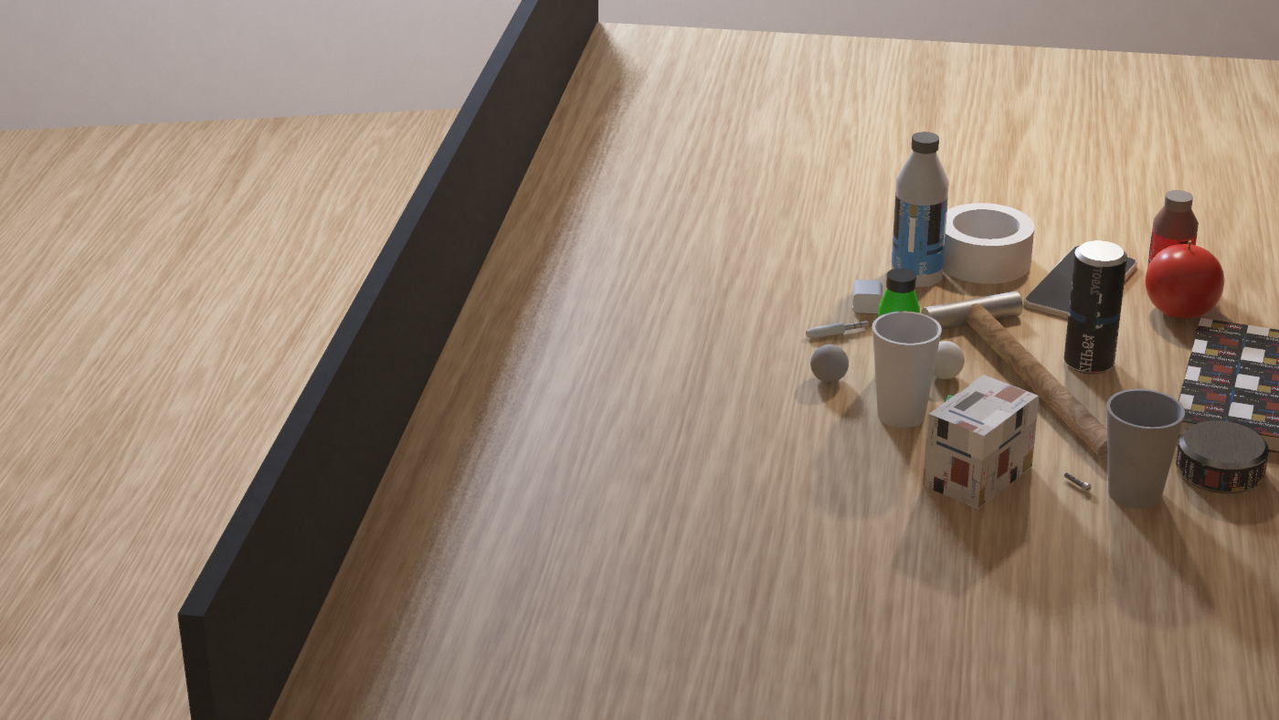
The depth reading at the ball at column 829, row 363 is 2.3 m.
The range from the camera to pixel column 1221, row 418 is 2.3 m.
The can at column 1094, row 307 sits 2.3 m from the camera.
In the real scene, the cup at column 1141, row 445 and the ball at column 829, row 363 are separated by 0.4 m, point to point.
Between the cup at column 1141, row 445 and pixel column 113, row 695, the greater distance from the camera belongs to pixel column 113, row 695.
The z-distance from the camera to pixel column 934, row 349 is 2.2 m.
